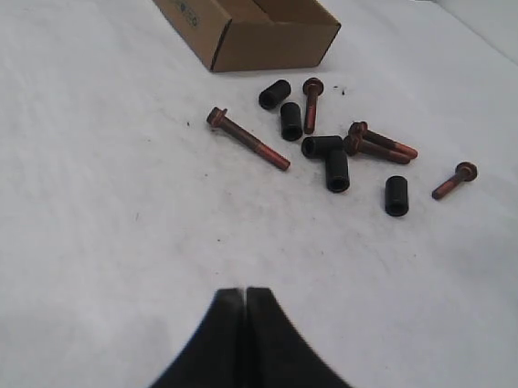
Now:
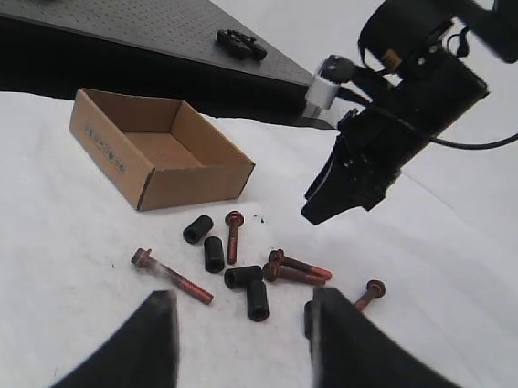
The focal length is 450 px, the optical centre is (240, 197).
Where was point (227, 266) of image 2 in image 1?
[304, 134]
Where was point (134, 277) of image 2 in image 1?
[210, 136]
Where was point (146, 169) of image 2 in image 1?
[222, 20]
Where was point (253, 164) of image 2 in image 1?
[339, 25]
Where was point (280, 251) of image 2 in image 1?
[364, 123]
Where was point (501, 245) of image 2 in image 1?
out of view
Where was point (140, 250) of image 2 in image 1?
[215, 109]
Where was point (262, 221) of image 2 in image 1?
[343, 93]
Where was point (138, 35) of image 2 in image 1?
out of view
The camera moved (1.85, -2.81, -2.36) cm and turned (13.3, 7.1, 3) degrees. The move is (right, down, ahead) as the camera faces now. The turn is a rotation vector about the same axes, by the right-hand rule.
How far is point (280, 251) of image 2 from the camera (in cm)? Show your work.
Same point in image 1: (364, 123)
Lens distortion: small
Corrected for the turn = (364, 123) rotated by (-13.3, -7.1, -3) degrees = (303, 224)
Shift in y = 224 − 251 = -27 px
Pixels from centre = 224 − 197 = 27 px
Depth = (focal length × move down − pixels from centre × move ahead) ÷ shift = (450 × (-2.81) − 27 × (-2.36)) ÷ (-27) = (-1264.5 − (-63.72)) ÷ (-27) = -1200.78 ÷ (-27) = 44.5 cm
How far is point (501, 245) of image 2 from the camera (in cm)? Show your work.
Same point in image 1: out of view, so can't triangulate
Depth ≈ 75.3 cm
